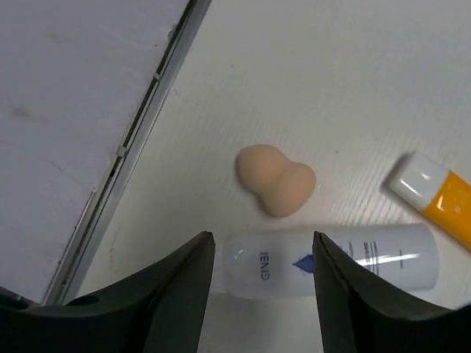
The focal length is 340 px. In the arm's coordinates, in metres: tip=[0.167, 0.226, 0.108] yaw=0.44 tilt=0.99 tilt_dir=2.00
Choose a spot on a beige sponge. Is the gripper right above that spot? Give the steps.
Beige sponge: at (276, 180)
Going straight down, the gripper lands at: (265, 239)
Offset right in the image: about 0.006 m
Offset up in the image: about 0.037 m
Image right, in the arm's axes = (cos(yaw), sin(yaw)) = (cos(0.44), sin(0.44)) = (0.905, 0.426)
Image up, in the arm's axes = (-sin(yaw), cos(yaw)) = (-0.426, 0.905)
Move = offset right * image right + offset up * image up = 0.006 * (0.905, 0.426) + 0.037 * (-0.426, 0.905) = (-0.010, 0.036) m
New position = tip + move = (0.167, 0.226) + (-0.010, 0.036) = (0.157, 0.262) m
Length of the move = sqrt((-0.010)^2 + 0.036^2) = 0.037 m
Lined up (within 0.02 m)? 0.037 >= 0.02, so no
